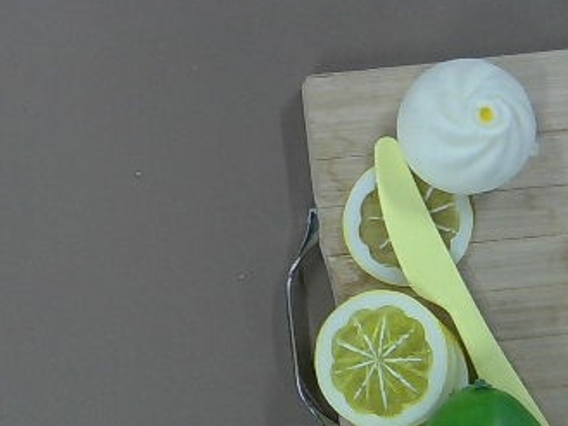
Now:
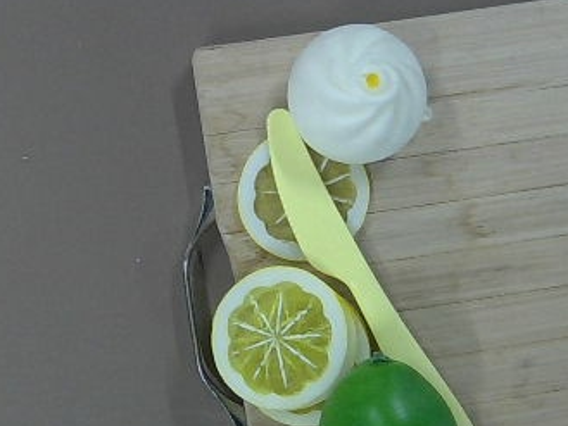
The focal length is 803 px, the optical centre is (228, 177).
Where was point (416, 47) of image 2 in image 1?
[525, 82]
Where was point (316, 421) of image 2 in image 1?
out of view
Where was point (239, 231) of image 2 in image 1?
[343, 254]
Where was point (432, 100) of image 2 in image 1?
[539, 135]
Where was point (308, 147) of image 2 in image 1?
[414, 175]
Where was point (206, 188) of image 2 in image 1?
[311, 211]
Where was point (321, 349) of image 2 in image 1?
[422, 373]
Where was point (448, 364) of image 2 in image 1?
[544, 396]
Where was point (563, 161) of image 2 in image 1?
out of view
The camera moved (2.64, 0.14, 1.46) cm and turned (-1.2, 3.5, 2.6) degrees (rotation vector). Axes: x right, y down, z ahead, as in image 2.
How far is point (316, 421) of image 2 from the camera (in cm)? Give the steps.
In image 1: out of view, so can't triangulate
Depth by eye ≈ 34.0 cm
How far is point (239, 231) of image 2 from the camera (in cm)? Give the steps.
In image 1: (343, 254)
Lens distortion: small
Corrected for the turn = (343, 254) rotated by (1.2, -3.5, -2.6) degrees = (296, 232)
Disparity in x = 296 - 239 = 57 px
Pixels from centre = 296 - 228 = 68 px
Depth = (focal length × move right - pixels from centre × move ahead) / disparity = (803 × 2.64 - 68 × 1.46) / 57 = (2119.92 - 99.28) / 57 = 2020.64 / 57 = 35.4 cm
